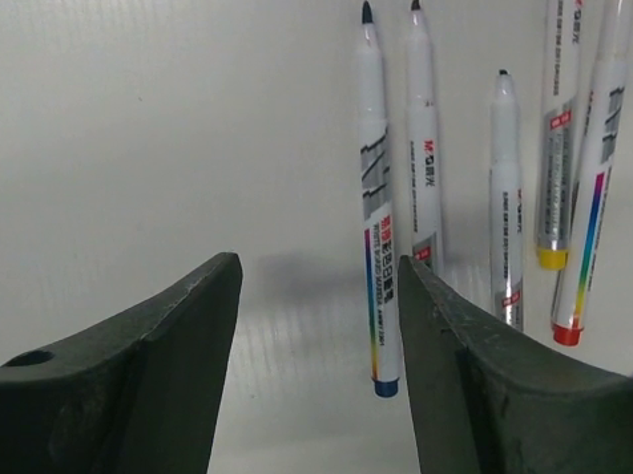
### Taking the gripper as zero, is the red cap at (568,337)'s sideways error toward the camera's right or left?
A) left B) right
B)

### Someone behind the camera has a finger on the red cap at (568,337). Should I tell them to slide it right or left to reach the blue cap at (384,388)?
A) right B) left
B)

